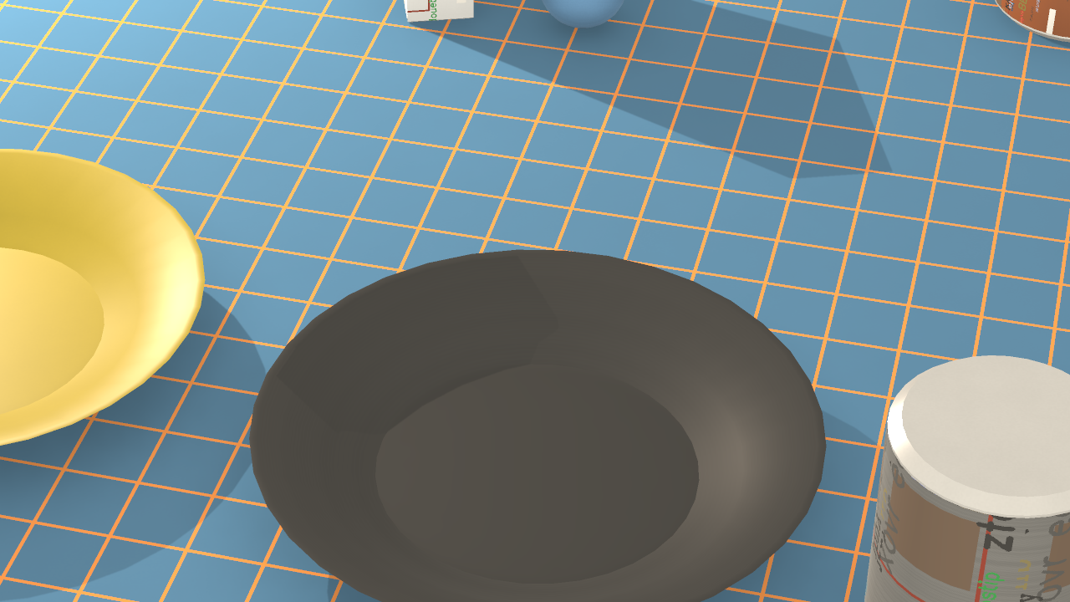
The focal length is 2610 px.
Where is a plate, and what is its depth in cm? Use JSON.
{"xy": [537, 434], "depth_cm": 96.3}
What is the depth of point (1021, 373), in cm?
82.9
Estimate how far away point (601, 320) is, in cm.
100.1
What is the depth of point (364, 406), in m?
0.967
